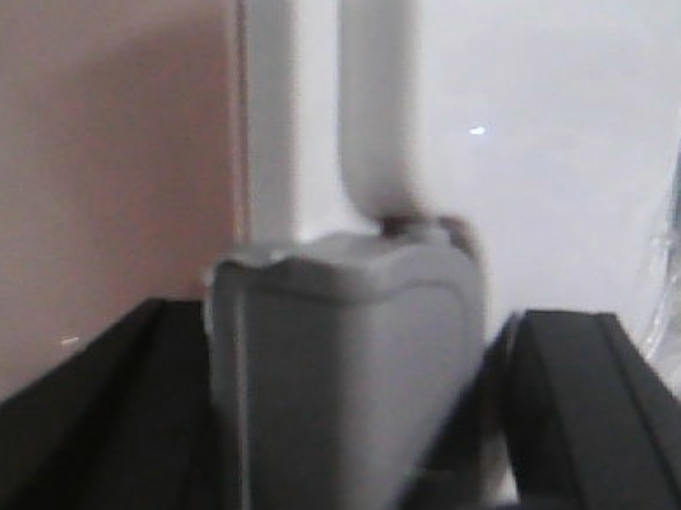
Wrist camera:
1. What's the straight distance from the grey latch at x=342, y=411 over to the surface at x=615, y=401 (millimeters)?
28
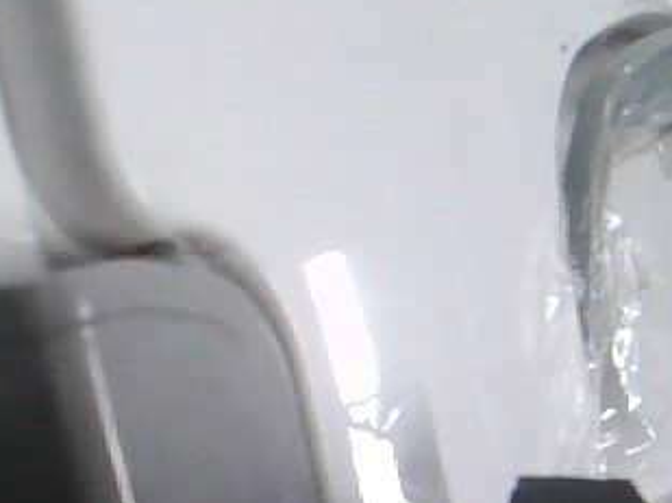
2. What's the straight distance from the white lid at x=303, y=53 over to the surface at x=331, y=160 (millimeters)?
12
